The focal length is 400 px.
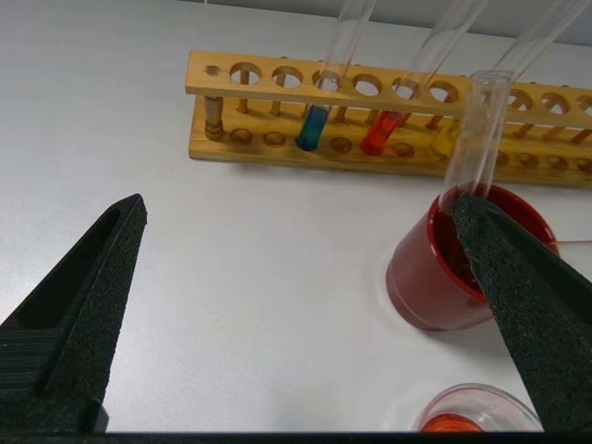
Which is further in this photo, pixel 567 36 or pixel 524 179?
pixel 567 36

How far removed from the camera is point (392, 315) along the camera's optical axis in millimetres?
308

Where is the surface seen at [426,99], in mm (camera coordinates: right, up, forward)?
(95, 90, 296)

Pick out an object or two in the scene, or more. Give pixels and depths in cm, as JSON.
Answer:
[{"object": "red-liquid tube", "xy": [381, 132], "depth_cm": 33.7}, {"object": "red cup", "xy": [430, 280], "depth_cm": 24.9}, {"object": "yellow-liquid tube", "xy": [442, 142], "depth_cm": 35.9}]

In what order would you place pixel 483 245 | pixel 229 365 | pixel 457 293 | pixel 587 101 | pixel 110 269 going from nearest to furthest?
pixel 110 269 < pixel 483 245 < pixel 457 293 < pixel 229 365 < pixel 587 101

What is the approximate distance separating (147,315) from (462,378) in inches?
9.09

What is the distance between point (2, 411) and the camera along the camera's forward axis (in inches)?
2.29

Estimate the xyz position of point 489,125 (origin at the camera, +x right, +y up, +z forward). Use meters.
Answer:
(0.101, 0.051, 0.216)

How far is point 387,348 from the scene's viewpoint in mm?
296

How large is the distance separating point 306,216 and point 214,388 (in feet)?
0.496

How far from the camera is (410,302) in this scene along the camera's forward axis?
0.937ft

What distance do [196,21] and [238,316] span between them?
331 mm

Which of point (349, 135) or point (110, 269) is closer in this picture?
point (110, 269)

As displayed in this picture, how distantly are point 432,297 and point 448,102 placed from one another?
0.154 m

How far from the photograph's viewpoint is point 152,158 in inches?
13.36

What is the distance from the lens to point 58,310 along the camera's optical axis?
0.075 metres

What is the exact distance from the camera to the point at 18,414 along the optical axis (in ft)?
0.191

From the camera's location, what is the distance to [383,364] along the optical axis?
29.0 cm
